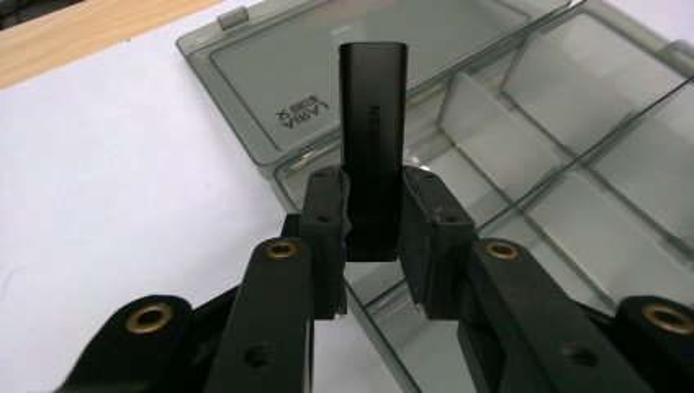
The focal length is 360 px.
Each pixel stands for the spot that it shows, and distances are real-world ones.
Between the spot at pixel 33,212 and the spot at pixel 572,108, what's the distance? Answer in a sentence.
My estimate is 27.6cm.

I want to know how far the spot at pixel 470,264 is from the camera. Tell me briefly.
7.5cm, roughly.

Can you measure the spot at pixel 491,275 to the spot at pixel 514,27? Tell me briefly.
roughly 22.9cm

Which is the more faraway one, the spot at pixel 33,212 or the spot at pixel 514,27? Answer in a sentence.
The spot at pixel 514,27 sits farther back.

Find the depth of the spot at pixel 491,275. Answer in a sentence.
It's 6.5cm away.

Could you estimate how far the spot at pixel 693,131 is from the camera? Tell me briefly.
Around 17.8cm.

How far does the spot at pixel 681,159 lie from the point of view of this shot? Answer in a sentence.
Its depth is about 18.3cm.

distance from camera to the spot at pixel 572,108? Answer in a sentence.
It's roughly 17.4cm from the lens.

